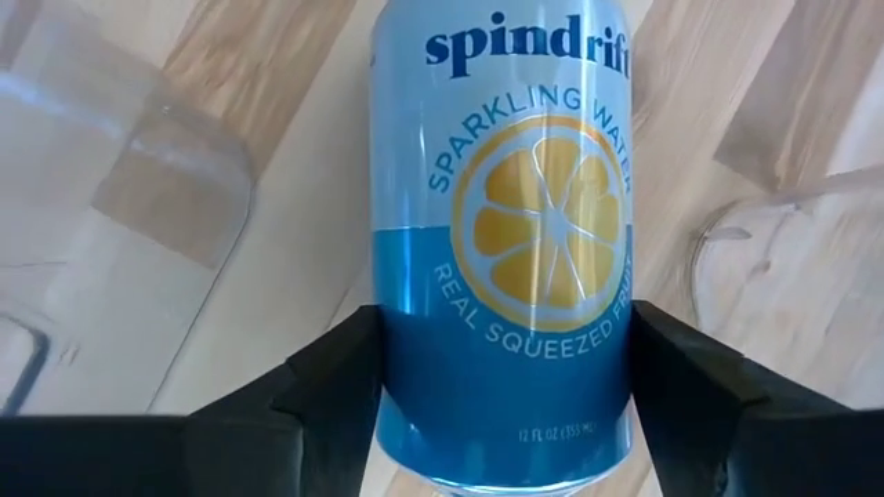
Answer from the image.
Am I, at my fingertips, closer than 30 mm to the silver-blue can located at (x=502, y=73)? Nope
